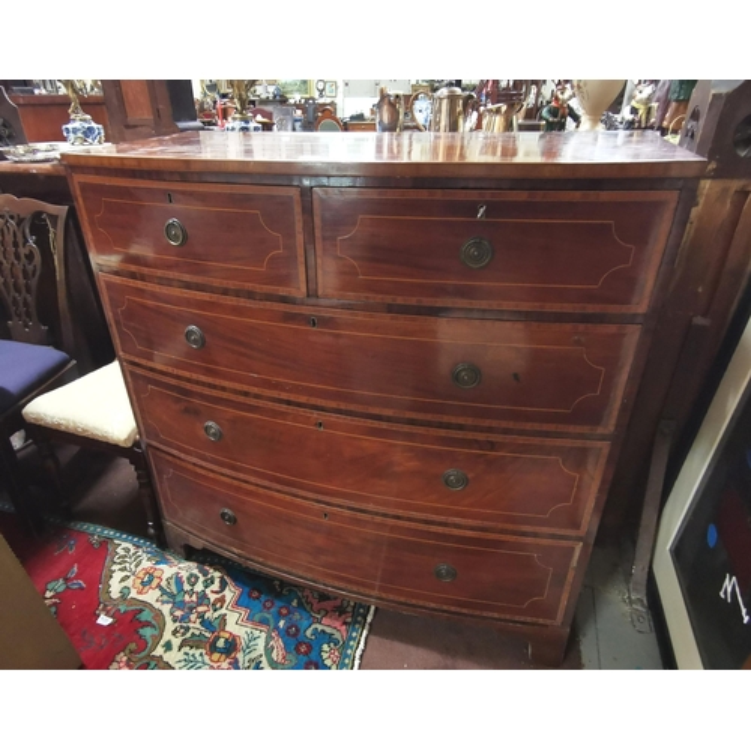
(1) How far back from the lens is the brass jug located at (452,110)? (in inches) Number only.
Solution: 70.5
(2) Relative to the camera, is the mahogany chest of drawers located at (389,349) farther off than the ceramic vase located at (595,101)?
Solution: No.
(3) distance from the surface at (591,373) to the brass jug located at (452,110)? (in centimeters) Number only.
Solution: 103.4
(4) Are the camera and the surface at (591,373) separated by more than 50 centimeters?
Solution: Yes.
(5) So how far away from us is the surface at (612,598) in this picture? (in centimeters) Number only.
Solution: 171.7
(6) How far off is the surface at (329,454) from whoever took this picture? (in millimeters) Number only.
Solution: 1359
